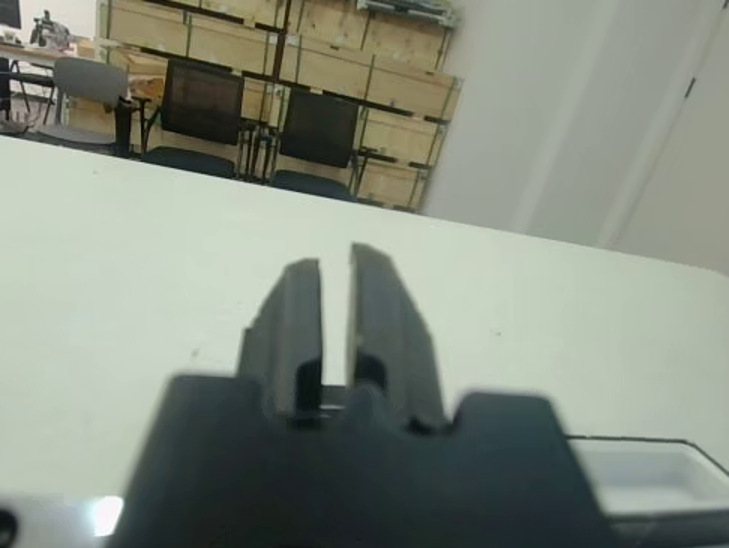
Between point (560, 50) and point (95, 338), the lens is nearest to point (95, 338).
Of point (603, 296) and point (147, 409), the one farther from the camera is point (603, 296).
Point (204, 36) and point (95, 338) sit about 2606 millimeters from each other.
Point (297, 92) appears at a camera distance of 2252 millimeters.
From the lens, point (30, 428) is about 161 millimeters away.
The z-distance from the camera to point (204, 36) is 2374 millimeters.
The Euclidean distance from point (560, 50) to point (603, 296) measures 2376 millimeters.
